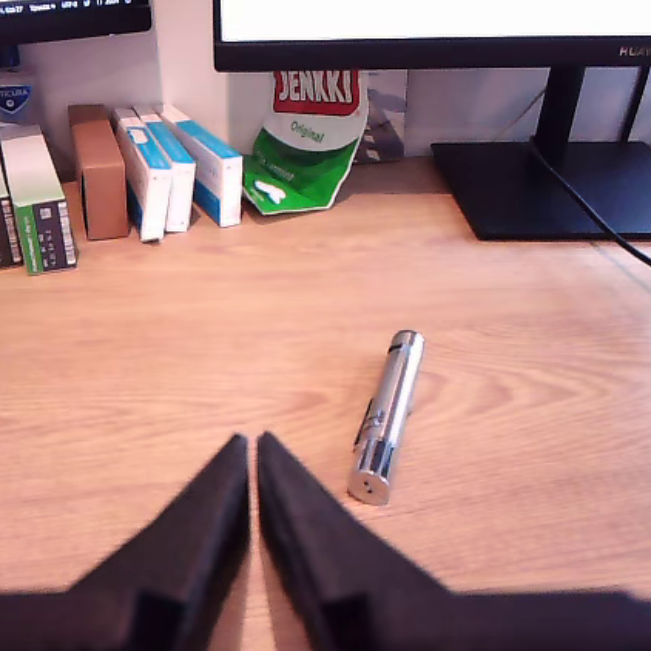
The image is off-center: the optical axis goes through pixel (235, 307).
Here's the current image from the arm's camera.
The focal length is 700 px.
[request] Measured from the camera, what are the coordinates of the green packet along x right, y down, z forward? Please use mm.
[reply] 56, -129, 582
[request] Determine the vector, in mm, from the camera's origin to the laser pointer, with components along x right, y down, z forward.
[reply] 68, 48, 310
